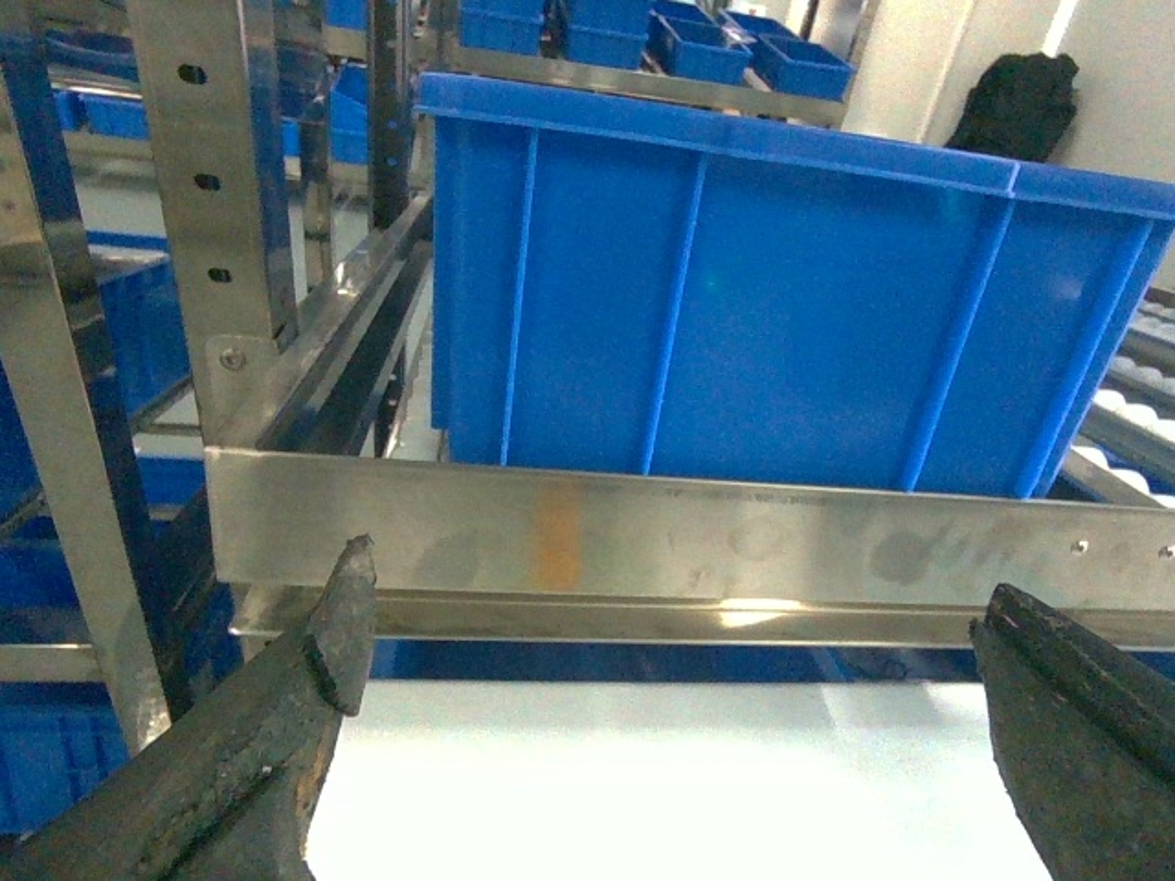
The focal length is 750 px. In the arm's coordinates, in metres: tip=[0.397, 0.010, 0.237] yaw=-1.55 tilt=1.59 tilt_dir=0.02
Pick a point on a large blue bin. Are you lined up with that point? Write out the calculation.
Large blue bin: at (772, 331)
Going straight down, the gripper lands: below the picture
Gap right in the picture ~ 0.072 m
Gap up in the picture ~ 0.236 m
Picture right, in the arm's axes = (cos(yaw), sin(yaw)) = (cos(-1.55), sin(-1.55)) = (0.021, -1.000)
Picture up, in the arm's axes = (-sin(yaw), cos(yaw)) = (1.000, 0.021)
Move = gap right * picture right + gap up * picture up = 0.072 * (0.021, -1.000) + 0.236 * (1.000, 0.021) = (0.238, -0.067) m
Target = tip + move = (0.397, 0.010) + (0.238, -0.067) = (0.635, -0.057) m
Length of the move = sqrt(0.238**2 + (-0.067)**2) = 0.247 m
Lined up (within 0.02 m)? 0.247 >= 0.02, so no
